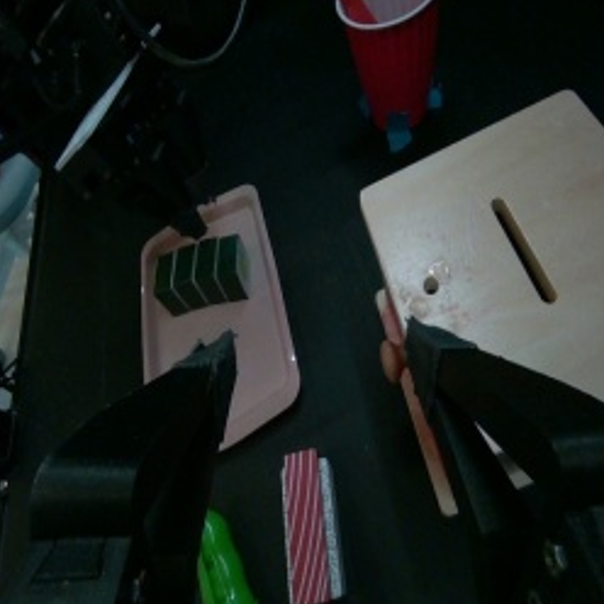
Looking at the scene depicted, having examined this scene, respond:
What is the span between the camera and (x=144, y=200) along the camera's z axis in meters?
0.307

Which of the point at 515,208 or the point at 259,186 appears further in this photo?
the point at 259,186

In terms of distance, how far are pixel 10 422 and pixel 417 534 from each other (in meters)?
0.453

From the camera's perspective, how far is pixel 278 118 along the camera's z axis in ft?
1.692

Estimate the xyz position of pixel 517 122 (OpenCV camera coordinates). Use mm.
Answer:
(149, -93, 261)

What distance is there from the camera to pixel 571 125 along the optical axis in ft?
0.817

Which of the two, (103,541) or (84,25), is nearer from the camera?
(103,541)

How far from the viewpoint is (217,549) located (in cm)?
29.6

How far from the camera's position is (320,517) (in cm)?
27.8

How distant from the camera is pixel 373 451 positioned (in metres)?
0.321

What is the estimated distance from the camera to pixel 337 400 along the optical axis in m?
0.346

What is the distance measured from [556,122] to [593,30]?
0.264 m

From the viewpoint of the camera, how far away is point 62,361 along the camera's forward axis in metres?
0.463

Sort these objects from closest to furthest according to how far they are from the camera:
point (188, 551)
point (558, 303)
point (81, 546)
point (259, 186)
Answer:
point (81, 546)
point (188, 551)
point (558, 303)
point (259, 186)

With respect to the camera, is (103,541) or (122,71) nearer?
(103,541)

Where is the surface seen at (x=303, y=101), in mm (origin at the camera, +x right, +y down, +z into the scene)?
(2, -204, 515)

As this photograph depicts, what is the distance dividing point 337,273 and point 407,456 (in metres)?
0.152

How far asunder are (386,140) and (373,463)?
27.9 cm

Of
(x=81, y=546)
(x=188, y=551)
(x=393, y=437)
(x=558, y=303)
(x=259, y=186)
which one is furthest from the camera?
(x=259, y=186)

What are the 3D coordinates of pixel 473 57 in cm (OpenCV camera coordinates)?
(20.7, -22.1, 45.4)

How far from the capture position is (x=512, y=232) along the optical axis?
0.774 feet

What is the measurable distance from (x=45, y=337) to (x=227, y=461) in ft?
0.999

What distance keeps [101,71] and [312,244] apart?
0.233 meters
